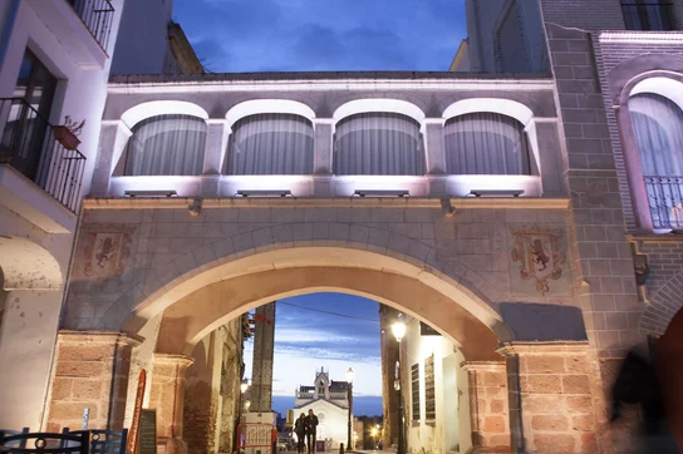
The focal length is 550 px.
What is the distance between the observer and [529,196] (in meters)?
9.27

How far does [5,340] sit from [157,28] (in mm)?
7919

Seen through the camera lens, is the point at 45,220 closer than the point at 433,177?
Yes

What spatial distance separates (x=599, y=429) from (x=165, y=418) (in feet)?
26.1

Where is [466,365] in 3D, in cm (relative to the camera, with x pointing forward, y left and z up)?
(1104, -249, -277)

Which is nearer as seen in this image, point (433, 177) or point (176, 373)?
point (433, 177)

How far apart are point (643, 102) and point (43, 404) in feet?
36.9

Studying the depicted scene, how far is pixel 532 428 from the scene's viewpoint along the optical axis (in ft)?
26.2

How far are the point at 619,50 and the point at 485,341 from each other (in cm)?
599

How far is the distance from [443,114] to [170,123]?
5.06m

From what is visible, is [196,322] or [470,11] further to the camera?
[470,11]

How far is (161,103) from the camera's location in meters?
10.0

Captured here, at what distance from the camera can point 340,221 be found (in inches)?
356

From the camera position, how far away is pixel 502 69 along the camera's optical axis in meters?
13.0

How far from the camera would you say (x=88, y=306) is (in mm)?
8714

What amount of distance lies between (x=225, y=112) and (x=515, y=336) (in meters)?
6.18

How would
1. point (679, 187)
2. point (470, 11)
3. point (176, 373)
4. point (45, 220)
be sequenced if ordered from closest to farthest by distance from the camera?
point (45, 220), point (679, 187), point (176, 373), point (470, 11)

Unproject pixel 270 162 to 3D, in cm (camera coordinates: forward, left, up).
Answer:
(1014, 130, 118)

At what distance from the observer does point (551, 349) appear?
8272mm

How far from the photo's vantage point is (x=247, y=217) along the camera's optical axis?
360 inches

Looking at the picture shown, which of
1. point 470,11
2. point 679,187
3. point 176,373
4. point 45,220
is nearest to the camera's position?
point 45,220

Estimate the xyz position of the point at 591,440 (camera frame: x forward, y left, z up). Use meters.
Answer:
(7.91, -3.58, -3.06)

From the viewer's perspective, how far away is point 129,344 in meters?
8.73
